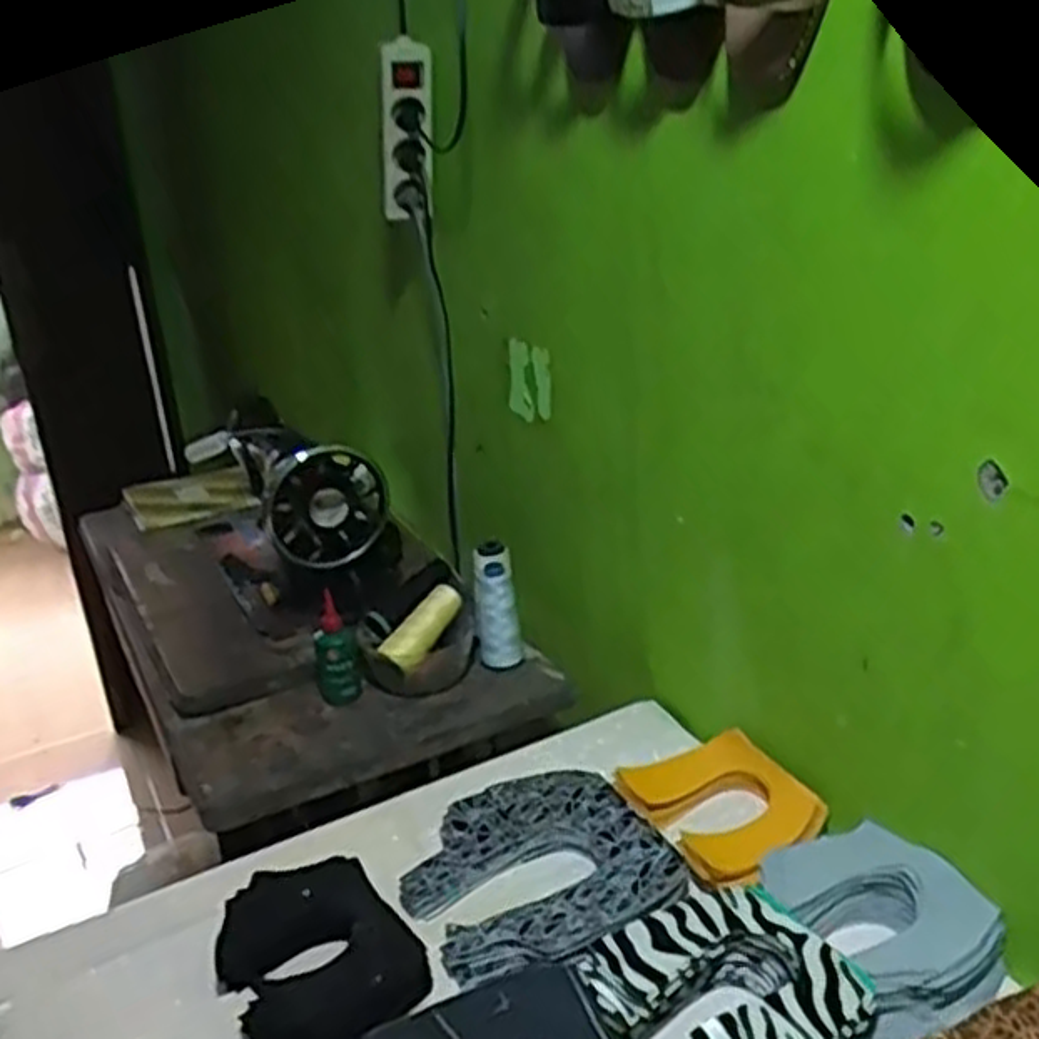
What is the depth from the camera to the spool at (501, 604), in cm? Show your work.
Edges: (488, 540), (504, 670)
Actual size parallel to the image plane ≈ 14.0 cm
Size in the image = √((504 − 488)² + (670 − 540)²) = 131 px
Focal length ≈ 1060 px
Distance = focal length × actual size / size in the image = 1060 × 14.0 / 131 = 113.3 cm
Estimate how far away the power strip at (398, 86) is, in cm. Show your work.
Edges: (403, 35), (405, 221)
Actual size parallel to the image plane ≈ 18.9 cm
Size in the image = √((405 − 403)² + (221 − 35)²) = 186 px
Distance = focal length × actual size / size in the image = 1060 × 18.9 / 186 = 107.7 cm
